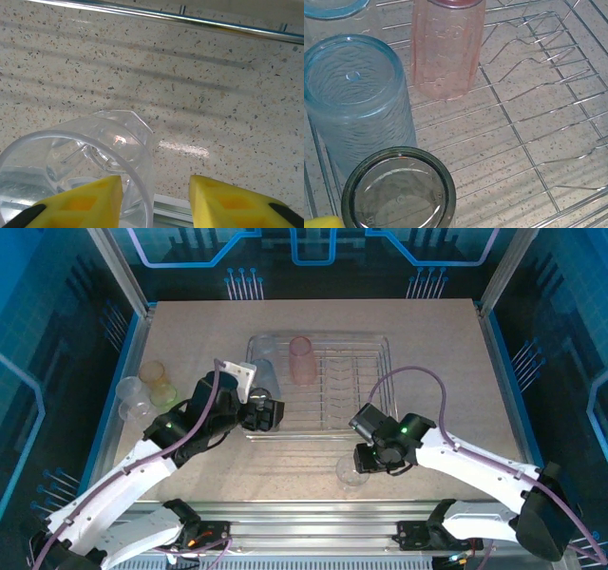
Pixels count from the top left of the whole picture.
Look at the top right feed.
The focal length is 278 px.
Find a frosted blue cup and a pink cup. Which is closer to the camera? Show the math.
Frosted blue cup: at (354, 104), depth: about 16.7 cm
Pink cup: at (447, 26), depth: about 24.2 cm
Comparison: 16.7 < 24.2
Closer: frosted blue cup
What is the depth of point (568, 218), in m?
0.330
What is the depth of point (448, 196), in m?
0.153
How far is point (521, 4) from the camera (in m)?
0.474
